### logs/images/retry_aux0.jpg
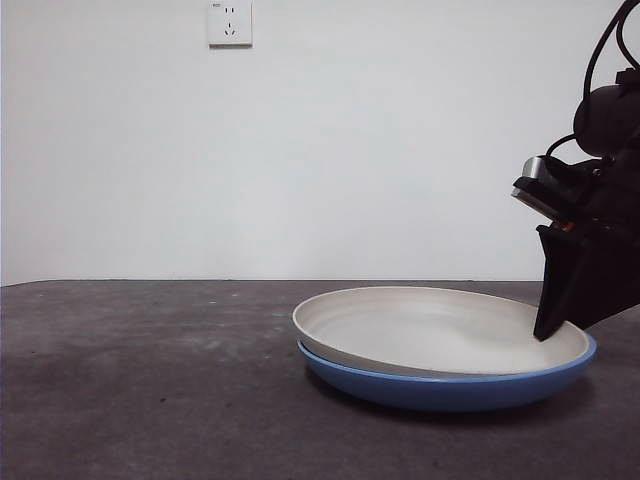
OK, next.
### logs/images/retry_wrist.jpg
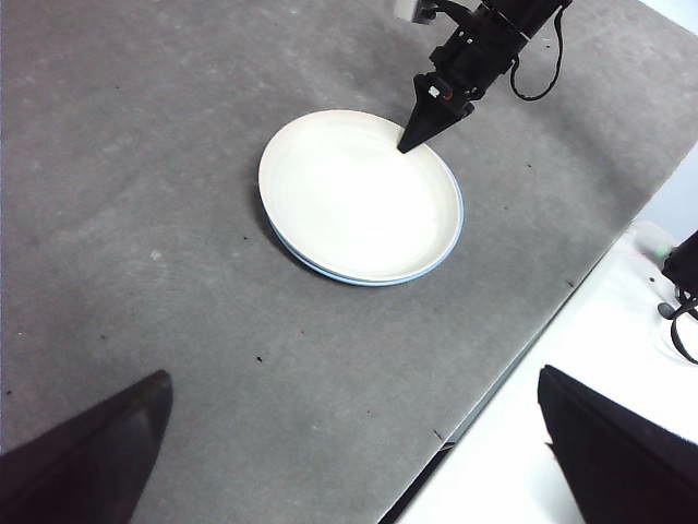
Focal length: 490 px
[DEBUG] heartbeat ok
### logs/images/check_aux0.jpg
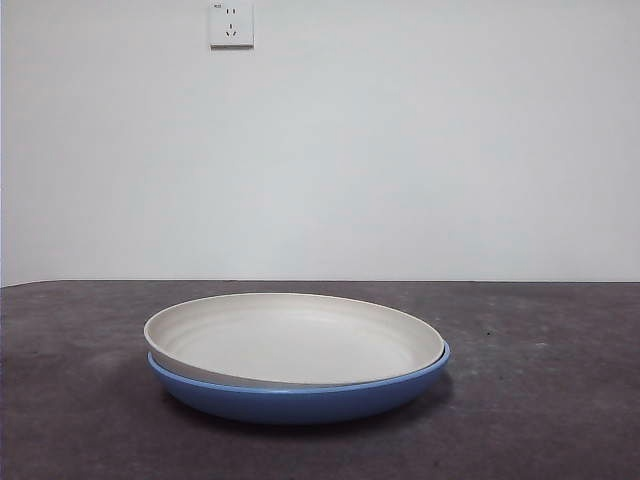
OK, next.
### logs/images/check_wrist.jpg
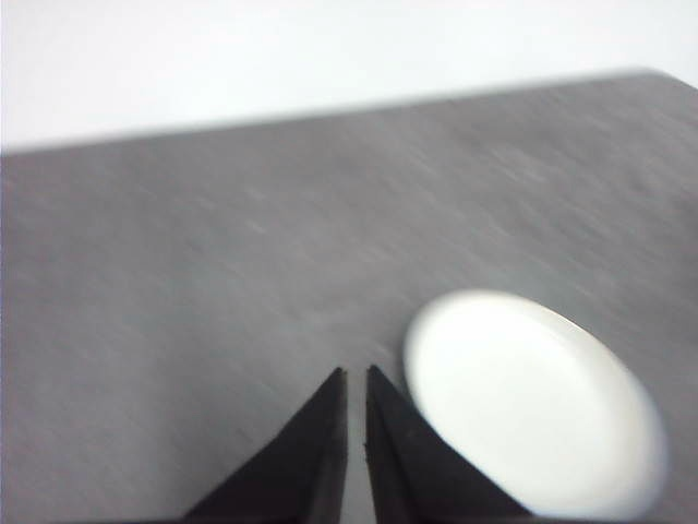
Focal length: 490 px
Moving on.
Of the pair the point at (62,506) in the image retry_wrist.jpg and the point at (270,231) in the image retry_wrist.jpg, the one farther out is the point at (270,231) in the image retry_wrist.jpg.
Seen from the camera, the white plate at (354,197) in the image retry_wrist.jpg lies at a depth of 20 in.
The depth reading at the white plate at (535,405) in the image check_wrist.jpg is 17 in.
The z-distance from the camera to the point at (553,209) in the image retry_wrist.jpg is 22 in.
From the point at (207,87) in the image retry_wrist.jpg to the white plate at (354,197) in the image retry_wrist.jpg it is 9 in.
